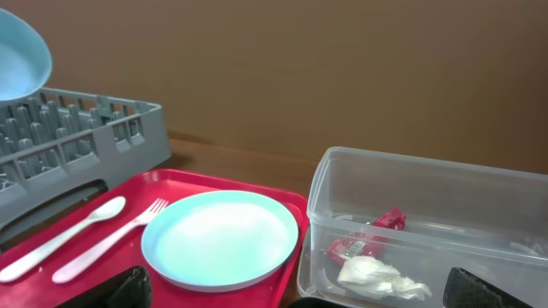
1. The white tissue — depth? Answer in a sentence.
I'd estimate 296 millimetres.
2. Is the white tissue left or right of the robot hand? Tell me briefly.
Looks like right.
